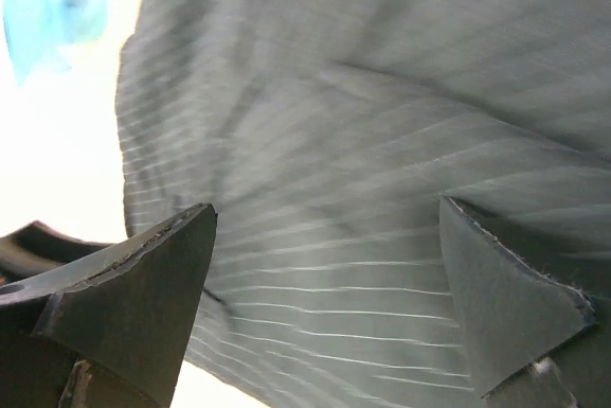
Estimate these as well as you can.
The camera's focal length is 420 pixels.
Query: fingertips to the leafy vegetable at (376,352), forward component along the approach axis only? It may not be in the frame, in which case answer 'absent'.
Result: absent
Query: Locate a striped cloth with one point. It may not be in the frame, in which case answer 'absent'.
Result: (424,111)
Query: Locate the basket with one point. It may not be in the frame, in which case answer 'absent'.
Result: absent
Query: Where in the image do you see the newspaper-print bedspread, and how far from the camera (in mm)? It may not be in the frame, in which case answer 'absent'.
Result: absent
